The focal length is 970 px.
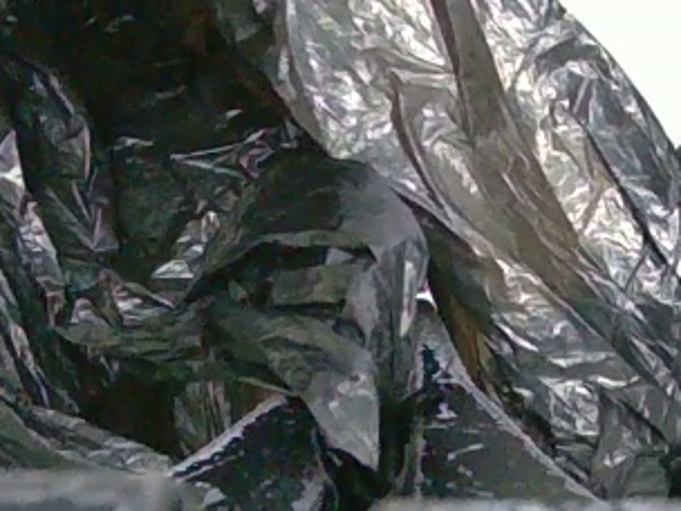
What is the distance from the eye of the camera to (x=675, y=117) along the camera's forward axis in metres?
0.40

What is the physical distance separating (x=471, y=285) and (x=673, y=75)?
310 millimetres

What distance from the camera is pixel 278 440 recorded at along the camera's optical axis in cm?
9.0

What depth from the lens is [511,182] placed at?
0.427ft

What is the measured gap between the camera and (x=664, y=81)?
0.40 meters

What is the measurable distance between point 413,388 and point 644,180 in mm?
52

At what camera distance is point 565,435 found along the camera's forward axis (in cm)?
13.1

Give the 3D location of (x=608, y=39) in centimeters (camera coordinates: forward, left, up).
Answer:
(38.6, -11.1, 8.9)

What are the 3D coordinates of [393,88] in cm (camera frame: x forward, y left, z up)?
(13.0, -0.7, 2.3)

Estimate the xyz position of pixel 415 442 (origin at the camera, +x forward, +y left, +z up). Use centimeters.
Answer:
(8.9, -0.7, -1.7)

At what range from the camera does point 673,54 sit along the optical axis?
40.4 cm

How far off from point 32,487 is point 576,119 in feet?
0.35

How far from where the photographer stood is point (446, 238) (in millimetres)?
130

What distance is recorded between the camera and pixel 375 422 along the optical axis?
0.311ft

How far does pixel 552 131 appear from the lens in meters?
0.13

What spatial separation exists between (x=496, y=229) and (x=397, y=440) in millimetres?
48
